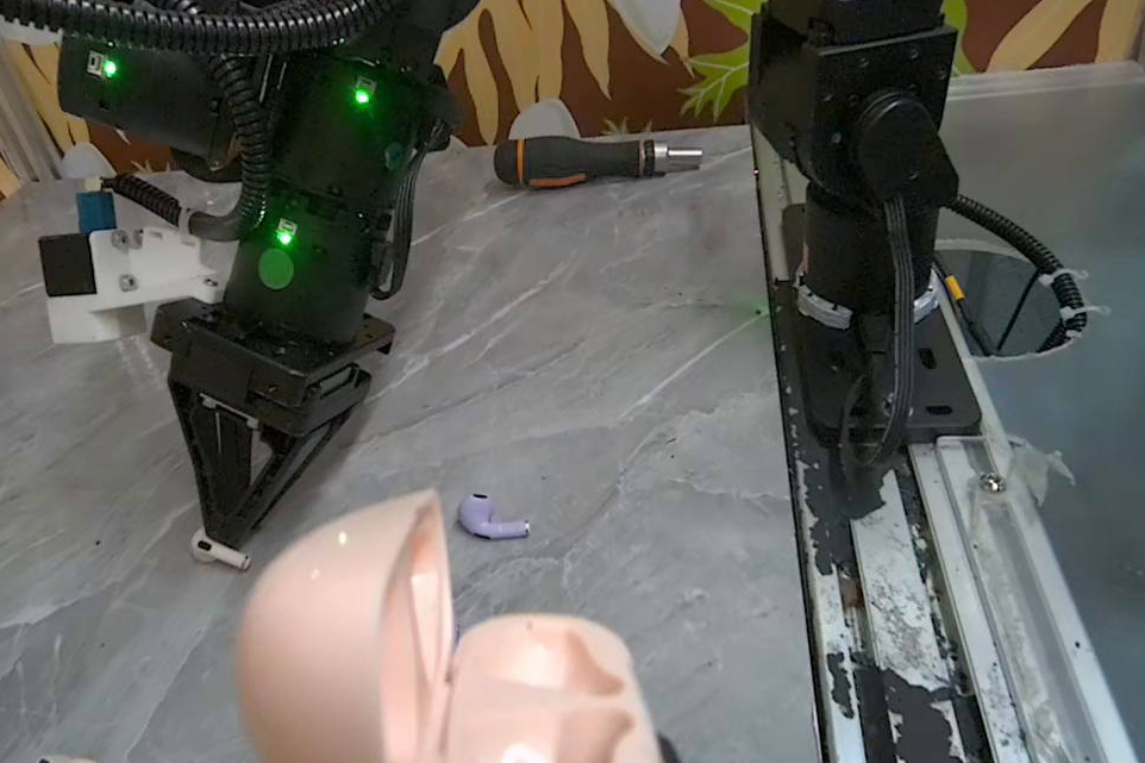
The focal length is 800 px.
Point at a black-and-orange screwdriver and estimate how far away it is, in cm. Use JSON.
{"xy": [529, 158], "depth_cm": 59.5}
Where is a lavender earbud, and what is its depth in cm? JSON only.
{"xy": [481, 521], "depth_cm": 35.4}
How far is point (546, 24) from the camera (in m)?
0.682
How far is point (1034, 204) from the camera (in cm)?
49.0
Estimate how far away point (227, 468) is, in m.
0.348
